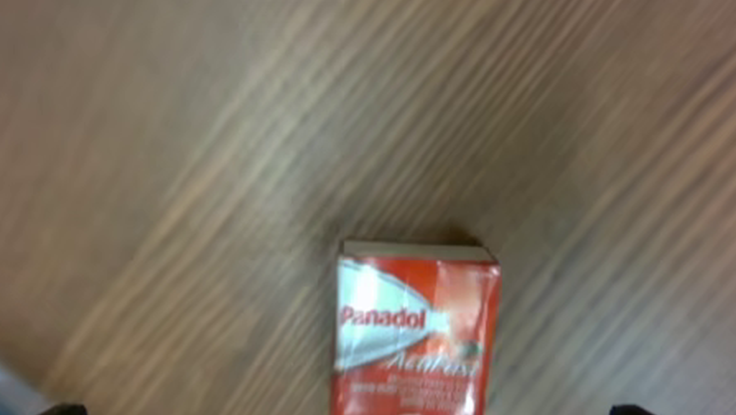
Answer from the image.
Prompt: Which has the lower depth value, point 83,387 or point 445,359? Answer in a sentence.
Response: The nearer to the camera, of point 83,387 and point 445,359, is point 445,359.

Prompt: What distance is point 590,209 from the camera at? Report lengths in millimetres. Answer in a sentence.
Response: The camera is separated from point 590,209 by 259 millimetres.

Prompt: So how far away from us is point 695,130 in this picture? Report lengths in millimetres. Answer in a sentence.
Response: Looking through the camera, point 695,130 is about 254 millimetres away.

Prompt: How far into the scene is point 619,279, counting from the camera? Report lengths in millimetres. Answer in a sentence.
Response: Seen from the camera, point 619,279 lies at a depth of 263 millimetres.

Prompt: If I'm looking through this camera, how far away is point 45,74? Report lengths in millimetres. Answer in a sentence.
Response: In this image, the depth of point 45,74 is roughly 256 millimetres.

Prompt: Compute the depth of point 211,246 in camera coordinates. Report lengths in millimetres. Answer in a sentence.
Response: Point 211,246 lies at roughly 265 millimetres from the camera.

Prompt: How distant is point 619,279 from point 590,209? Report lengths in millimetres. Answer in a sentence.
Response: The vector from point 590,209 to point 619,279 has a length of 37 millimetres.

